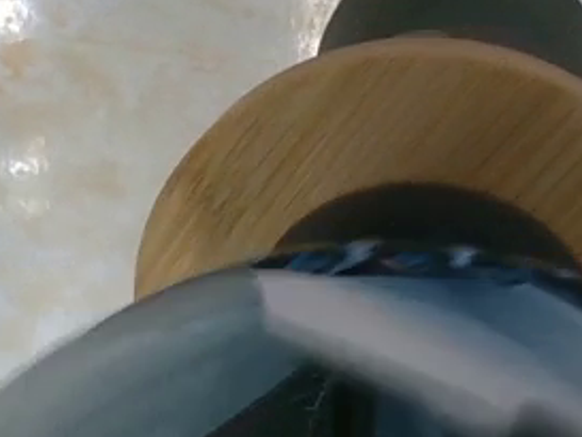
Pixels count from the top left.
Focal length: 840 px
- How far away does the spot at pixel (x=512, y=333) sit from the point where this was shot (cm)? No need to be exact.
- 10 cm
- Compute the depth of the spot at pixel (x=120, y=218) in camera coordinates. Measure in cm. No need to be exact.
- 31 cm
- I need to know: is the spot at pixel (x=544, y=73) nearer the camera than the spot at pixel (x=126, y=280) is?
- yes
- The spot at pixel (x=114, y=163) vs the spot at pixel (x=165, y=256), which is nearer the lens?
- the spot at pixel (x=165, y=256)
- depth of the spot at pixel (x=82, y=13)
Measure in cm. No need to be exact.
- 28 cm
